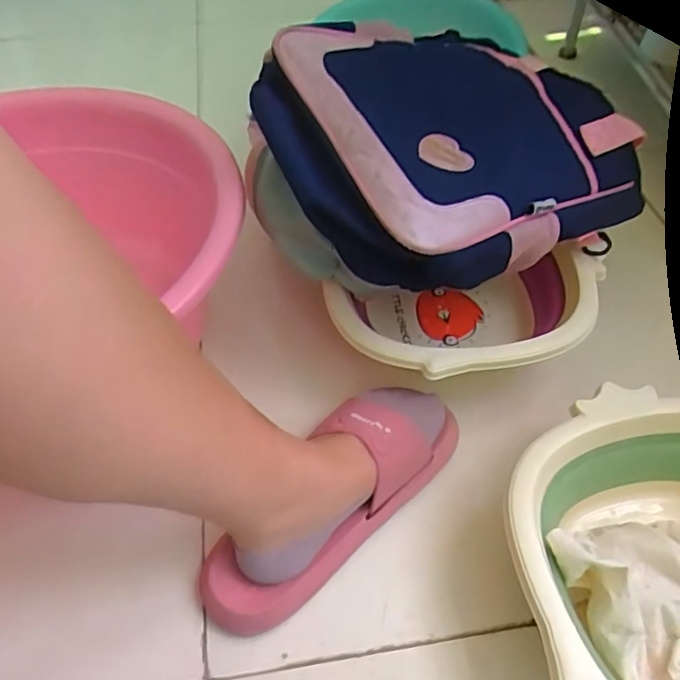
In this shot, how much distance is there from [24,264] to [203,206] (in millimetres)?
433

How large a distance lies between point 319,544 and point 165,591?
0.455 ft

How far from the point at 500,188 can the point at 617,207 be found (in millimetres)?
153

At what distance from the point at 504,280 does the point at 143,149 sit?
17.15 inches

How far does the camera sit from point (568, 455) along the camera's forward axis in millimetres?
489

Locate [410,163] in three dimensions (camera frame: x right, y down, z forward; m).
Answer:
(0.058, -0.147, 0.503)

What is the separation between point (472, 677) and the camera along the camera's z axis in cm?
47.6

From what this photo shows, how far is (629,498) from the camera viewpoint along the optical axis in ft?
1.723

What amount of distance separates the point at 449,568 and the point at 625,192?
1.271 feet

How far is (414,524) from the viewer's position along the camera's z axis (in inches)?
21.07

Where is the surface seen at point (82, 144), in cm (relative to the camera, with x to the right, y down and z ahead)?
(-29.5, -22.4, 69.1)

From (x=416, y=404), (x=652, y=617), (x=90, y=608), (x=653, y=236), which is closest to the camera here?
(x=652, y=617)

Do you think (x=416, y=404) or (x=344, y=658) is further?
(x=416, y=404)

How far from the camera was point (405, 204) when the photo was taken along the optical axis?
18.47 inches

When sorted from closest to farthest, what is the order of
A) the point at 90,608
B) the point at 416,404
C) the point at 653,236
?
the point at 90,608, the point at 416,404, the point at 653,236

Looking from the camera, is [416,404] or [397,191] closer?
[397,191]

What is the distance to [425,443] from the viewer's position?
545 mm

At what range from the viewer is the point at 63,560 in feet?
1.653

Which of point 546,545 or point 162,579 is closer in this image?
point 546,545

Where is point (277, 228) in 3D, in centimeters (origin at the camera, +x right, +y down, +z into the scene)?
(-6.2, -11.0, 59.9)

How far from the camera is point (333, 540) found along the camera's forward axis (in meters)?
0.495

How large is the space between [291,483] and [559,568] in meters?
0.209

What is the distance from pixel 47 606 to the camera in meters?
0.483
